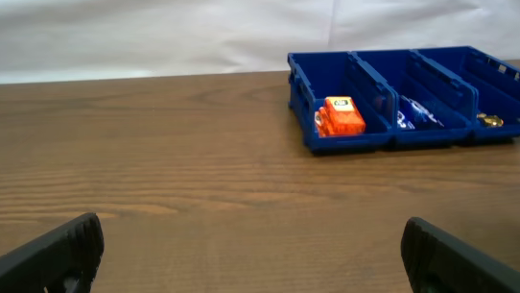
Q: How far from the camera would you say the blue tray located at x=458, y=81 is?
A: ~37.9 cm
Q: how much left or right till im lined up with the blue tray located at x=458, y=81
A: 24.2 cm to the right
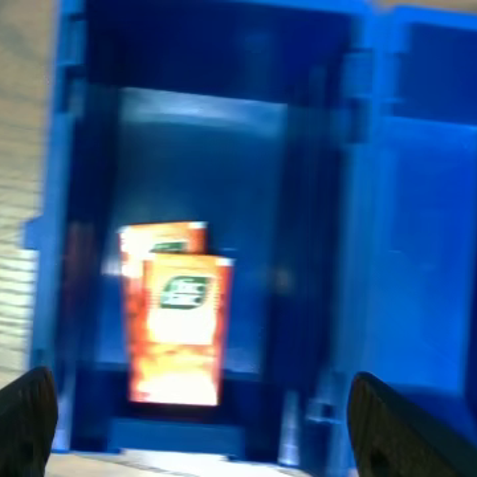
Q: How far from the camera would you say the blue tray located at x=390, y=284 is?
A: ~21.5 cm
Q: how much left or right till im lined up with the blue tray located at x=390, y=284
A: 9.1 cm to the right
